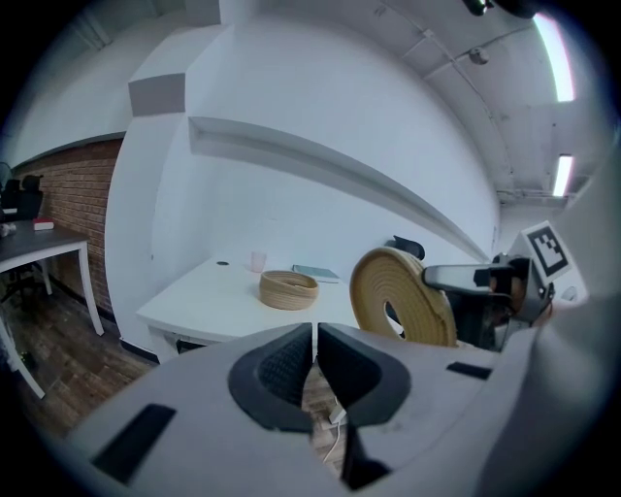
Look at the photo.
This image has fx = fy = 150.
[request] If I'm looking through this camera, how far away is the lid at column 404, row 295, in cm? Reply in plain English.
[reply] The lid at column 404, row 295 sits 17.5 cm from the camera.
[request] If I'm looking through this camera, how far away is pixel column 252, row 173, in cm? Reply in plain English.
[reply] Pixel column 252, row 173 sits 73.8 cm from the camera.
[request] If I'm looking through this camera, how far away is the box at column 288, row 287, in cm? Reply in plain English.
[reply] The box at column 288, row 287 sits 42.8 cm from the camera.
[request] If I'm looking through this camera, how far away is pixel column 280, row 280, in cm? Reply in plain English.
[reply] Pixel column 280, row 280 sits 54.6 cm from the camera.
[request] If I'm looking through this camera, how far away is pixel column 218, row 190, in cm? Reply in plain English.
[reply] Pixel column 218, row 190 sits 70.2 cm from the camera.
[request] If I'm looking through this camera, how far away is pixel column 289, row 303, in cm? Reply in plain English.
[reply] Pixel column 289, row 303 sits 43.5 cm from the camera.
